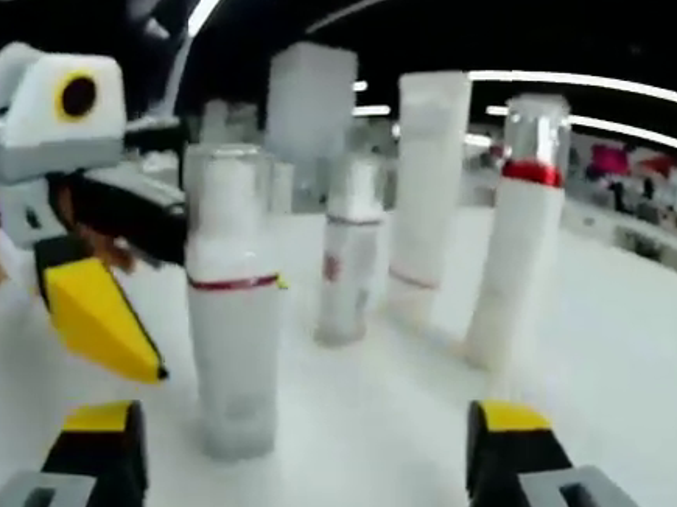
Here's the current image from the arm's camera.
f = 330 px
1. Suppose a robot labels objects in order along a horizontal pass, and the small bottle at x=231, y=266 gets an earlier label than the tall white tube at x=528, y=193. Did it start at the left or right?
left
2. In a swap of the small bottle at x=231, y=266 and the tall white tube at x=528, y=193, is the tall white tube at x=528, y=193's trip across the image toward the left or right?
left
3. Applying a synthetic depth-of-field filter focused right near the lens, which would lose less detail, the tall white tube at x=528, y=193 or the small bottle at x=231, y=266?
the small bottle
